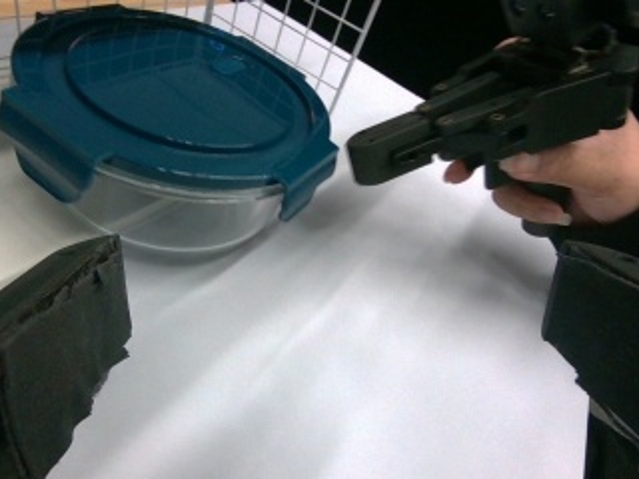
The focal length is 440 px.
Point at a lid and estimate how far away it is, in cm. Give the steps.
Location: (150, 94)
Edges: (2, 96), (328, 122)
Size in the image = √((328 - 2)² + (122 - 96)²) = 327 px
Physical size ≈ 14.6 cm
Depth = focal length · physical size / size in the image = 440 · 14.6 / 327 = 19.6 cm
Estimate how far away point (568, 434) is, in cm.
24.2
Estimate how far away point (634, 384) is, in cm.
6.9
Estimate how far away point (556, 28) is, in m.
0.20
